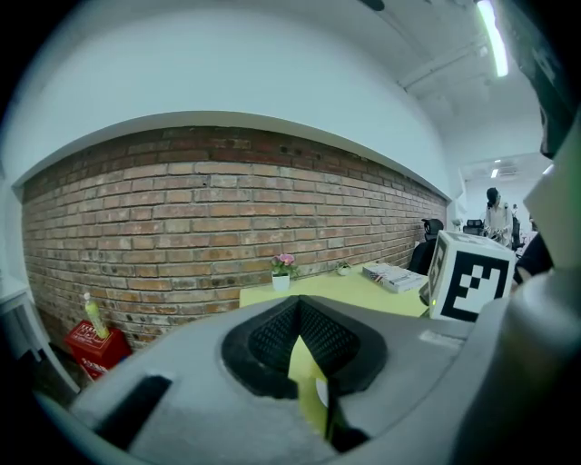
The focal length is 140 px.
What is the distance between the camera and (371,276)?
1.878 feet

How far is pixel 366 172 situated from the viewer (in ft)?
2.62

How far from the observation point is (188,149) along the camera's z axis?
0.44 meters

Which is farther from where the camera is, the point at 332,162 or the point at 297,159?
the point at 332,162

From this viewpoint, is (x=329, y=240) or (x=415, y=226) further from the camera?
(x=415, y=226)

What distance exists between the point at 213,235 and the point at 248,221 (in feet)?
0.49

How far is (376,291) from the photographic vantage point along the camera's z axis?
462 millimetres

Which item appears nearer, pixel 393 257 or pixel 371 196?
pixel 371 196

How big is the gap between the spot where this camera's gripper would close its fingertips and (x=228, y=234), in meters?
0.49

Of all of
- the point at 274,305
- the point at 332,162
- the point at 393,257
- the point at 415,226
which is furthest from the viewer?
the point at 415,226

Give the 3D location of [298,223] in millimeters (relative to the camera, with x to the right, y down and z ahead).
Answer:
(26, -33, 630)

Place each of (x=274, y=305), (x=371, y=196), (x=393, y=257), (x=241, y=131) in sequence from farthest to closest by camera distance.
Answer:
1. (x=393, y=257)
2. (x=371, y=196)
3. (x=241, y=131)
4. (x=274, y=305)

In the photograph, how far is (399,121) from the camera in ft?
2.52

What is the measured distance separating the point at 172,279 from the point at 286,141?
795 millimetres

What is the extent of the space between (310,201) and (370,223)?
468 millimetres

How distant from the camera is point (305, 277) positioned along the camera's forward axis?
650mm

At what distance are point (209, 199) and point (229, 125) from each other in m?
0.31

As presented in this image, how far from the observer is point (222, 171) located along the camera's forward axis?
1.639 feet

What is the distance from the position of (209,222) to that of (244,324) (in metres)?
0.53

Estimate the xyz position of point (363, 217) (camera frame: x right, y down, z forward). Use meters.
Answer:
(0.440, -0.083, 0.792)

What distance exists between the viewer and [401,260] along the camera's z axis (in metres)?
1.01

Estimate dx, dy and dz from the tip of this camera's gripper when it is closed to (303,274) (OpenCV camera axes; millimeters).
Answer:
(46, 160, 537)

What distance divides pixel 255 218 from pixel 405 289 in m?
0.67

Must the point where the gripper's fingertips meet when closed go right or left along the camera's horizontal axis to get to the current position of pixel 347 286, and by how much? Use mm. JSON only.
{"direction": "right", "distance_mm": 224}

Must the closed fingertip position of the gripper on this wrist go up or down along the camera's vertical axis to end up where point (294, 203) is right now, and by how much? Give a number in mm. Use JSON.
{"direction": "up", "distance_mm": 178}

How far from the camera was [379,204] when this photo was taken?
85.7 centimetres

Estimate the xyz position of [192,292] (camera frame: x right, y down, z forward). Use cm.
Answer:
(-41.3, 25.5, 46.0)
